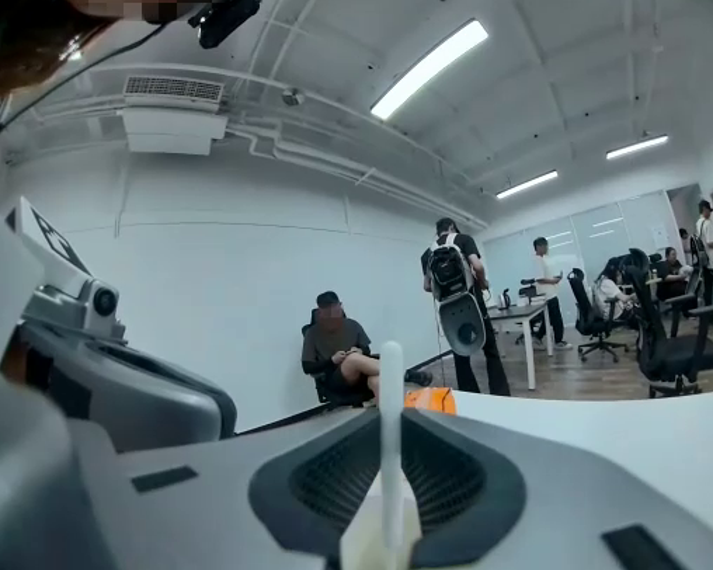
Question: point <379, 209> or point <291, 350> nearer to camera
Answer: point <291, 350>

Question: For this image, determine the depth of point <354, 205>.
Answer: ~298 cm

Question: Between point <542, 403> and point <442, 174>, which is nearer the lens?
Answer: point <542, 403>

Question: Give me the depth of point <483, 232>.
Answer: ~457 cm

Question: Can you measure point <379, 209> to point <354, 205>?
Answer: ~47 cm

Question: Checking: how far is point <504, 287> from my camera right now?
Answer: ~411 cm

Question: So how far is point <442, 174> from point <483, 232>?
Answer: ~189 cm

